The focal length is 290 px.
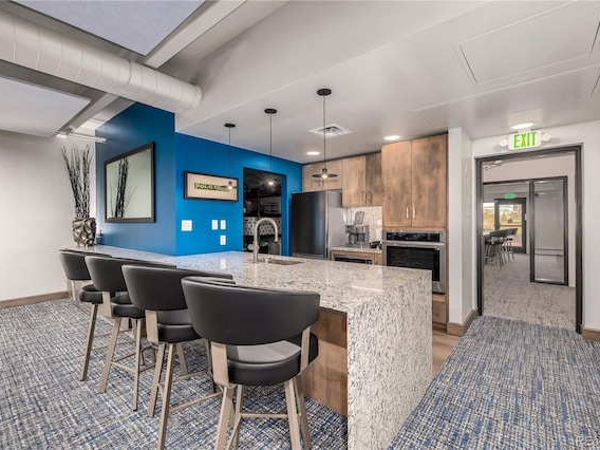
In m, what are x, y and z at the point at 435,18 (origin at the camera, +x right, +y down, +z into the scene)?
(0.70, -1.07, 1.51)

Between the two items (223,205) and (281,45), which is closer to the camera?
(281,45)

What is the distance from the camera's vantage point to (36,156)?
4.66 metres

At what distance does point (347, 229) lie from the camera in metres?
4.85

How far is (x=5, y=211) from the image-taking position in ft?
14.5

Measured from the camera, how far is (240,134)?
3476 mm

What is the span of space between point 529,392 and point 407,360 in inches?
42.8

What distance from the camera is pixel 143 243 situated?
3909 millimetres

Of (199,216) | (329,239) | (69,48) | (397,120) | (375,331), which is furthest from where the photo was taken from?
(329,239)

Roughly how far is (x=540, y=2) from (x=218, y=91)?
2382 mm

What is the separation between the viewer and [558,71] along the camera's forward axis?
192cm

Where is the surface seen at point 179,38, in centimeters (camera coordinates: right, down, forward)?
(-88, -136, 216)

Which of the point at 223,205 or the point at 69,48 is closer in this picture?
the point at 69,48

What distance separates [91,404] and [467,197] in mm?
4042

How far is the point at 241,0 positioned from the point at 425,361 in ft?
8.62

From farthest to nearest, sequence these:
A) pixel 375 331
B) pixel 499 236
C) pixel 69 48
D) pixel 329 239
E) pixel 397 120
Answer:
pixel 499 236 > pixel 329 239 > pixel 397 120 > pixel 69 48 > pixel 375 331

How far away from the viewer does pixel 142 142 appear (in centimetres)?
387

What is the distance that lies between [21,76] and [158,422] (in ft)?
13.4

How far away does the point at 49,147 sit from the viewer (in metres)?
4.79

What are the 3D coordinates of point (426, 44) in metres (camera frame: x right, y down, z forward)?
(0.72, -1.03, 1.67)

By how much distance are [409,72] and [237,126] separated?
6.03 ft

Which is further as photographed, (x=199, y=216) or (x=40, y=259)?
(x=40, y=259)

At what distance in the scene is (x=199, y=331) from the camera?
117 cm
